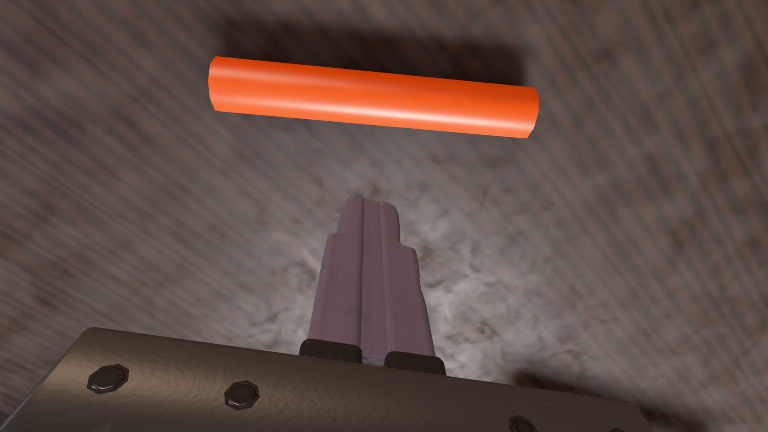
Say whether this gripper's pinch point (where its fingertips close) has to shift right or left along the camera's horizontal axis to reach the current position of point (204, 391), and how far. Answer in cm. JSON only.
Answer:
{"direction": "left", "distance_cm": 1.8}

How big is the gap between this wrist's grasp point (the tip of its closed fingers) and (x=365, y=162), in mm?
205

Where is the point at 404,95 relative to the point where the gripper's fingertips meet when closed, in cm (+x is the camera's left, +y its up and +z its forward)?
(-2.3, 9.4, 13.4)

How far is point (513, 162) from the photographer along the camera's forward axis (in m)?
0.35

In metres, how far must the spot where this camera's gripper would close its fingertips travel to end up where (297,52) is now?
0.21

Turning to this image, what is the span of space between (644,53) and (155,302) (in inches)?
20.14

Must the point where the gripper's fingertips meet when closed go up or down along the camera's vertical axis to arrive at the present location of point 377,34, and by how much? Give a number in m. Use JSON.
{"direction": "up", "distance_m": 0.145}

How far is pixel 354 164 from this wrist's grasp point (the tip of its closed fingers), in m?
0.21

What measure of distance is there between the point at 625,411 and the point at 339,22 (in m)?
0.30

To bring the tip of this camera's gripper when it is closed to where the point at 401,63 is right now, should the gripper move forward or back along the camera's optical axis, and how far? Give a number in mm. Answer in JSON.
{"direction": "forward", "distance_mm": 159}

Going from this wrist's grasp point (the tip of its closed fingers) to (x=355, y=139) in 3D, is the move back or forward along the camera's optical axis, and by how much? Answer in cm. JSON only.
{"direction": "forward", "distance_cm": 18.7}

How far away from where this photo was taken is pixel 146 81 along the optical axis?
31.3 cm

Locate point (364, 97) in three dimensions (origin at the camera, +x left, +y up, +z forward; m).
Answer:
(0.014, 0.086, 0.286)

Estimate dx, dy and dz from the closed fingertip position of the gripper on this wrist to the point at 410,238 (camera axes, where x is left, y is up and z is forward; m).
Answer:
(-0.034, -0.016, 0.237)

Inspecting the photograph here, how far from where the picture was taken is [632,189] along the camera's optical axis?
1.219 feet

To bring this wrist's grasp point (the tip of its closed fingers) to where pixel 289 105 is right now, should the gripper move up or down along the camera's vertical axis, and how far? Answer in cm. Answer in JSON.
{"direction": "up", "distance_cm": 8.6}

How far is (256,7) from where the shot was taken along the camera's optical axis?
0.29 m

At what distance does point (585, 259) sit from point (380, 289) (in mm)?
373

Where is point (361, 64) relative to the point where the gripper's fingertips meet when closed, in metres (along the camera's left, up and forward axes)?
(0.010, 0.125, 0.159)

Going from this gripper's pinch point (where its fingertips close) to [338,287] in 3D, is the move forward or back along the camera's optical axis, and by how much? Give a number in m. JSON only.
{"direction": "back", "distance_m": 0.057}
